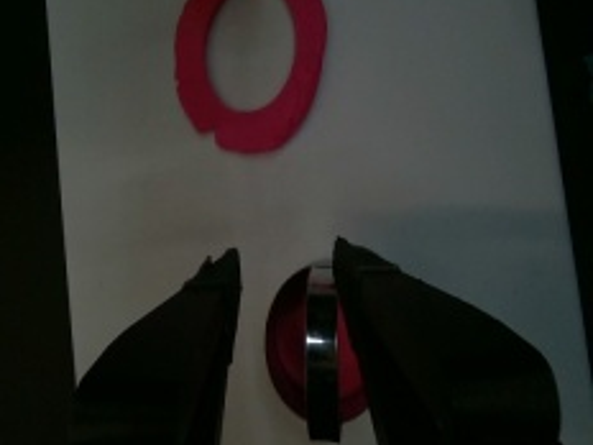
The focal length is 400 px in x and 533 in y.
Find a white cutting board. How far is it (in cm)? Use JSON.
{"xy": [425, 141], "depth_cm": 19.6}
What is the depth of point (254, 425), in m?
0.204
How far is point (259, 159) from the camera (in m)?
0.212
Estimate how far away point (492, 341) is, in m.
0.078
